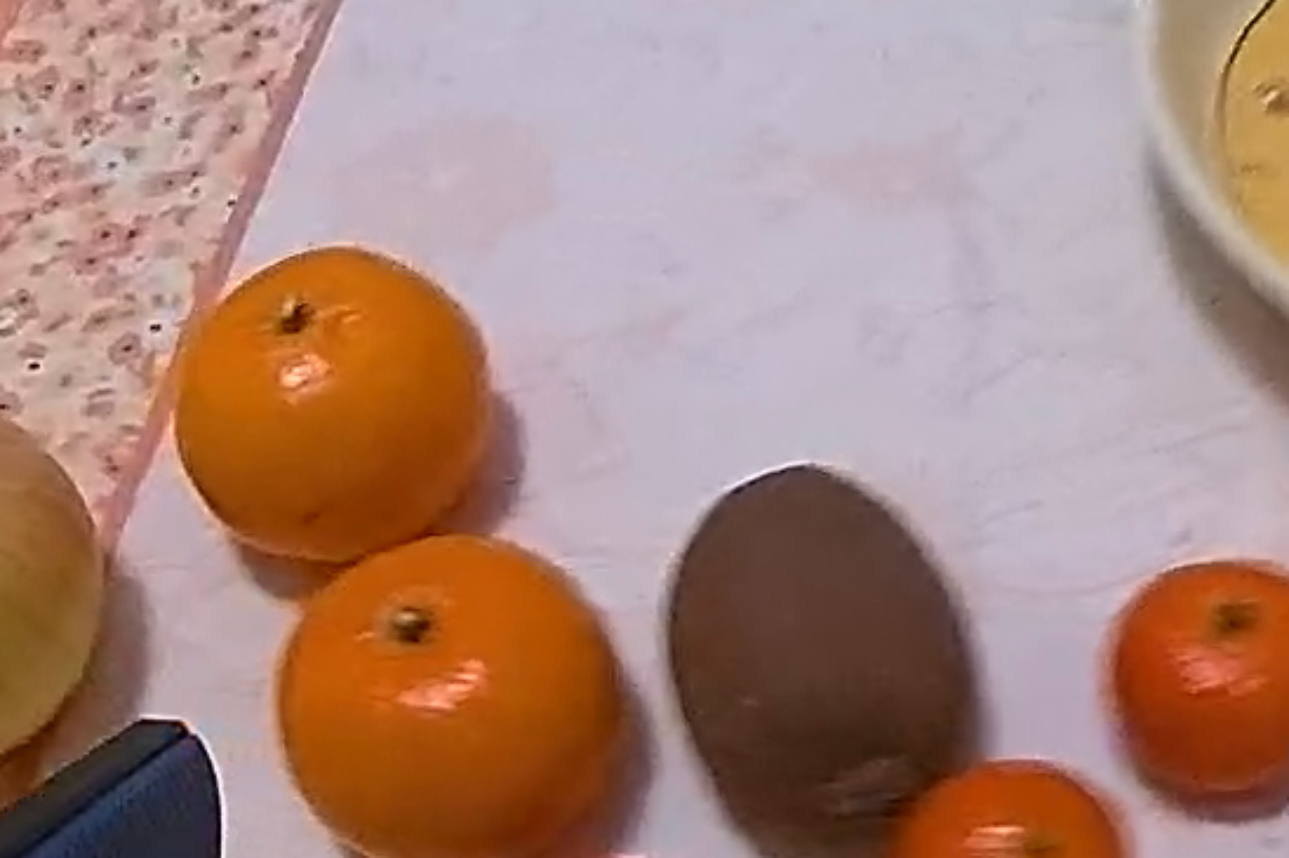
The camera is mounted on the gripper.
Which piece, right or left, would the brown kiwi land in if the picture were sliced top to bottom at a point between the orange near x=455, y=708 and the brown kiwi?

right

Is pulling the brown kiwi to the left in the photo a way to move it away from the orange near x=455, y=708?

no

